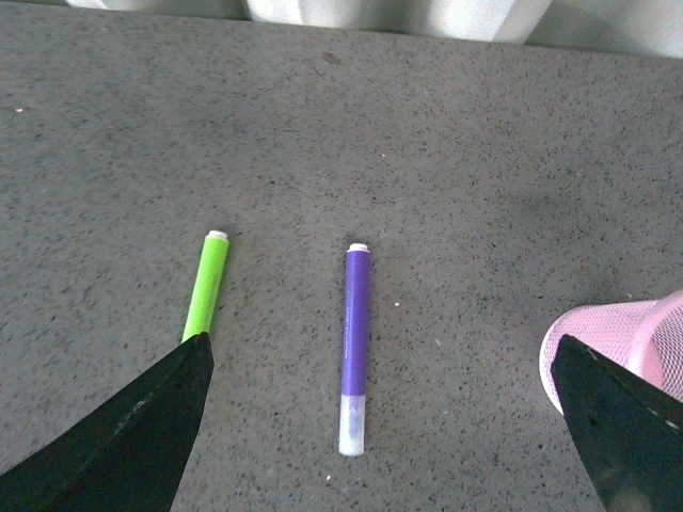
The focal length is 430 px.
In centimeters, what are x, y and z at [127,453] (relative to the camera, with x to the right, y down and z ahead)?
(-3.4, 3.1, 6.7)

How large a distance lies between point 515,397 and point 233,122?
10.81 inches

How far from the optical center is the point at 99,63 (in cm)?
32.3

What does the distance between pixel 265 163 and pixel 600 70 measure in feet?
0.888

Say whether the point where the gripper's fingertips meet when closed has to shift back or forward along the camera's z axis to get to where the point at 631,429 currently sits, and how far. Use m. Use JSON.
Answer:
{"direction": "back", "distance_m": 0.025}

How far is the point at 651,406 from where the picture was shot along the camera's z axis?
7.4cm

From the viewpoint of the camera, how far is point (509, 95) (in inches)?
12.75

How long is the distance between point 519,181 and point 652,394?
0.256m

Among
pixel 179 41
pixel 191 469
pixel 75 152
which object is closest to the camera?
pixel 191 469

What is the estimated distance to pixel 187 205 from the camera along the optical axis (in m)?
0.298

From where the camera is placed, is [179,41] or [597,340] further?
[179,41]

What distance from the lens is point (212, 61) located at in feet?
1.067

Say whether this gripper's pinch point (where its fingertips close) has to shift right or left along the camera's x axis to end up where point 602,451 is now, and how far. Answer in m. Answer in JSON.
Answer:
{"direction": "right", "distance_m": 0.043}

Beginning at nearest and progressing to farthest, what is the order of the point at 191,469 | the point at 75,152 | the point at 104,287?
the point at 191,469
the point at 104,287
the point at 75,152

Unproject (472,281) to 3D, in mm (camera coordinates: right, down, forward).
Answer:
(89, 13, 291)

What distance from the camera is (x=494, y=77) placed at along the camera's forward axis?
1.072 feet

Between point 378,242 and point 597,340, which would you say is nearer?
point 597,340

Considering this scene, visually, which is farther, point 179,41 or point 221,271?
point 179,41

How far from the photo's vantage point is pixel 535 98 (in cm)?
32.4

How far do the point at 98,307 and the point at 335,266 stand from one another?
0.160 m

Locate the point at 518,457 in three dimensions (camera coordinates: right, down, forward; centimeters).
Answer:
(11.2, 12.3, 26.7)

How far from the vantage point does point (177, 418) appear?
8.3 centimetres

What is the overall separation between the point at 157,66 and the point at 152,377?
31.4 cm

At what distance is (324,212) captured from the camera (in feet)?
0.984

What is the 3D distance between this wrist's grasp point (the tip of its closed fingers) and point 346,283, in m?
0.182

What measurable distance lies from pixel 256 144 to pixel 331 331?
14.5 cm

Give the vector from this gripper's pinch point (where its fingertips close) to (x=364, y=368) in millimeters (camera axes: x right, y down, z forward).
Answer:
(6, 46, 169)
